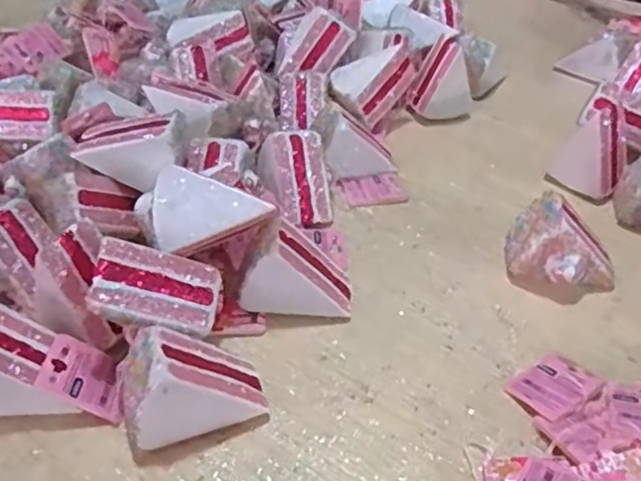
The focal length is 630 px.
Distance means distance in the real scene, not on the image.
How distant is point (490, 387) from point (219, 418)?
0.644 feet

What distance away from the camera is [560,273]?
0.53m

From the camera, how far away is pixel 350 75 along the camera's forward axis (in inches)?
27.98

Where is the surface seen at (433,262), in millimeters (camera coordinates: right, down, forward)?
(101, 19, 569)

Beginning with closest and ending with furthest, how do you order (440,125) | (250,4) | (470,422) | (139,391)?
1. (139,391)
2. (470,422)
3. (440,125)
4. (250,4)

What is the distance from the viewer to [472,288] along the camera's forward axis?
1.785 feet

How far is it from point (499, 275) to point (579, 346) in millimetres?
96

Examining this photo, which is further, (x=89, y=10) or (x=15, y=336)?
(x=89, y=10)

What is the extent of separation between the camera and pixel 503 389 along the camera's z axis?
0.46 m

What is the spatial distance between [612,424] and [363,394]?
164 mm

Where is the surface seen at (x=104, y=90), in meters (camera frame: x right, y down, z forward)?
(-0.219, -0.152, 0.643)

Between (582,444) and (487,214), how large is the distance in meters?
0.27

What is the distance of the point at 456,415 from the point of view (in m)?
0.44

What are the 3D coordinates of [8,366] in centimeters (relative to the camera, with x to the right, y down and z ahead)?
(-20.0, 8.1, 40.7)

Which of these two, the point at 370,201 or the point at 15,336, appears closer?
the point at 15,336

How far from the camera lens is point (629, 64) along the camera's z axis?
0.83 m

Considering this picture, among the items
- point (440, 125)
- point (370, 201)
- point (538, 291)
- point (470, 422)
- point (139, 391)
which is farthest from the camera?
point (440, 125)

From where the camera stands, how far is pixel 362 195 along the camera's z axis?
636mm

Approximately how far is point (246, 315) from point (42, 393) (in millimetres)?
156

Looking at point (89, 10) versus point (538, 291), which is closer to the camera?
point (538, 291)

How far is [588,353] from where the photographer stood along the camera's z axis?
18.96 inches

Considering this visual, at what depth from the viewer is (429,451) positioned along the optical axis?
41.7 centimetres

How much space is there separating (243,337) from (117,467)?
0.428 feet
